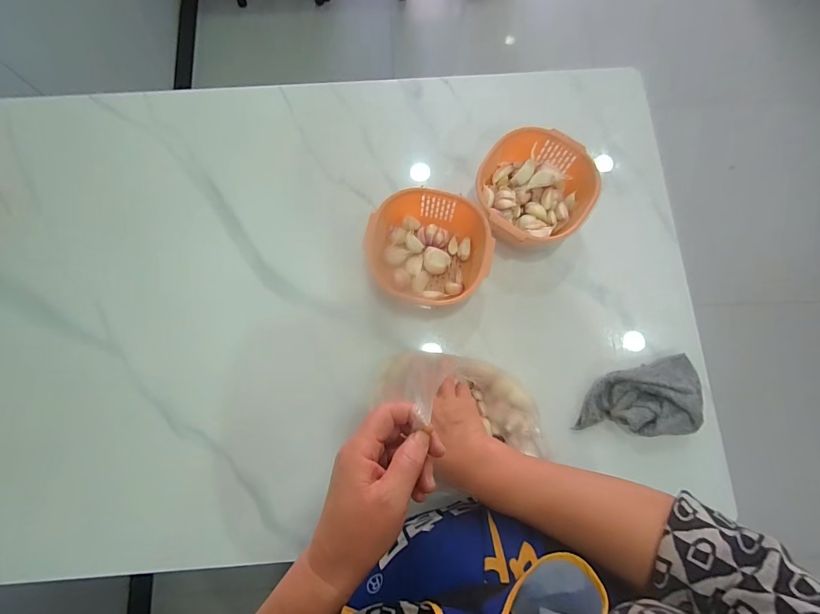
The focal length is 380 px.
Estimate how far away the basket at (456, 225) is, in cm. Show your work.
Opposite edges: (363, 247), (494, 247)
Physical size ≈ 18.3 cm
Size in pixels = 494 - 363 = 131 px
Distance from the camera = focal length × physical size / size in pixels = 380 × 18.3 / 131 = 53.1 cm
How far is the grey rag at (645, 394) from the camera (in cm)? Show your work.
Opposite edges: (572, 428), (703, 420)
Physical size ≈ 17.5 cm
Size in pixels = √((703 - 572)² + (428 - 420)²) = 131 px
Distance from the camera = focal length × physical size / size in pixels = 380 × 17.5 / 131 = 50.8 cm
